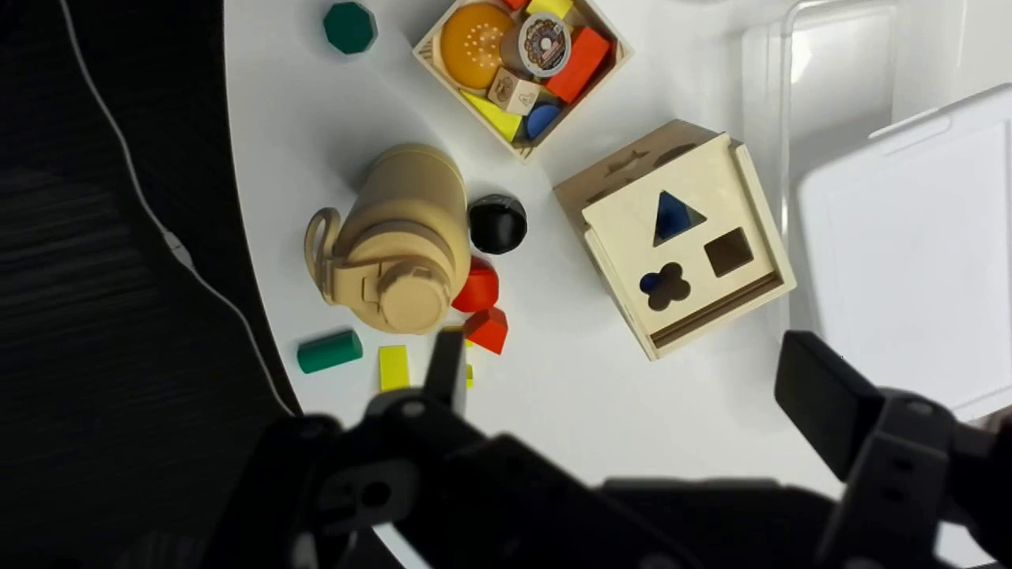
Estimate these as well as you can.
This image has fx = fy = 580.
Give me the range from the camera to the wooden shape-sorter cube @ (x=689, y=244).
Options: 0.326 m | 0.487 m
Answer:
0.487 m
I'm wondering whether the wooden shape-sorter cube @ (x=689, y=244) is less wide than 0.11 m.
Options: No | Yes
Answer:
No
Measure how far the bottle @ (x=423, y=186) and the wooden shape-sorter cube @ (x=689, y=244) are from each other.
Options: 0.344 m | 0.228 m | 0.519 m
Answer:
0.228 m
